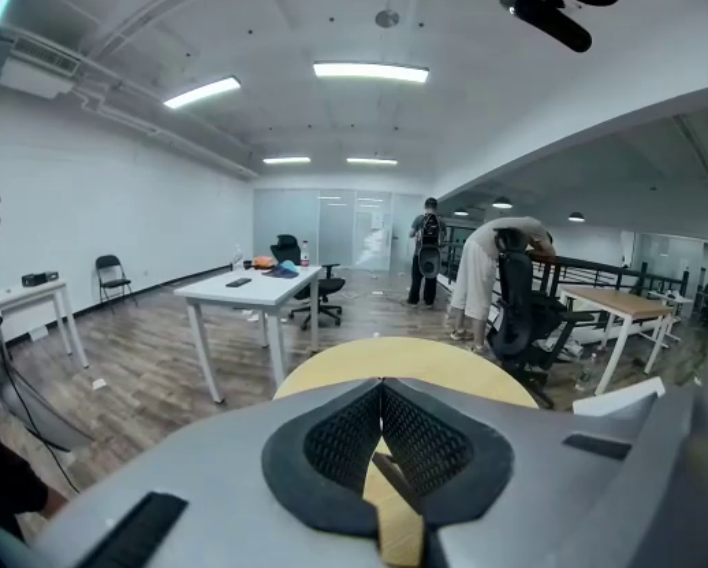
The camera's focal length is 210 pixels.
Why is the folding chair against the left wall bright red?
The folding chair against the left wall is actually black, not red.
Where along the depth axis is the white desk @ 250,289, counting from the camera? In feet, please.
Around 3.5 ft.
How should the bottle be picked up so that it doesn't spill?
Grip its sides gently, keep it upright
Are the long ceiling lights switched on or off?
The long ceiling lights are switched on.
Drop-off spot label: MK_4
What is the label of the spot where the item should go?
MK_4
